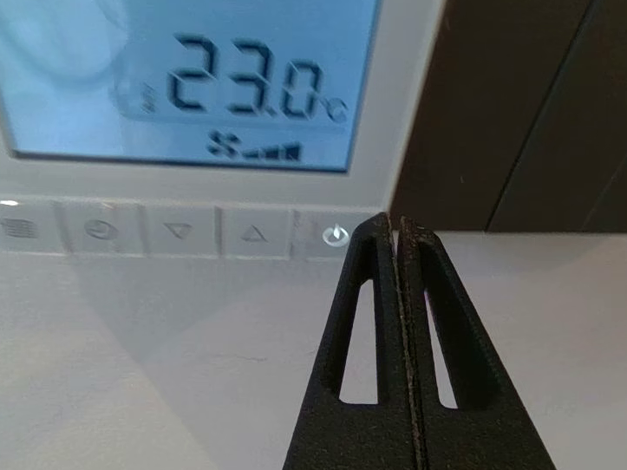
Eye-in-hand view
which farther the buttons at [174, 231] vs point [304, 24]	the buttons at [174, 231]
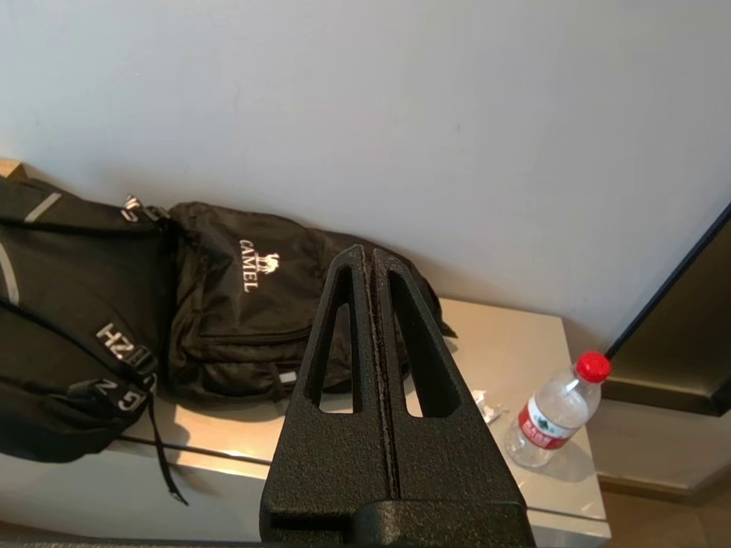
which farther the cabinet at [524, 335] vs the backpacks at [68, 304]	the cabinet
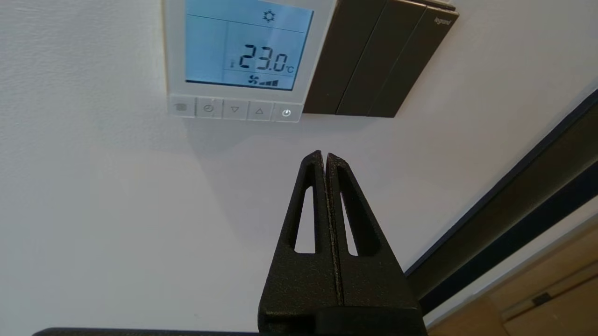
which farther point [432, 246] vs the buttons at [235, 110]	point [432, 246]
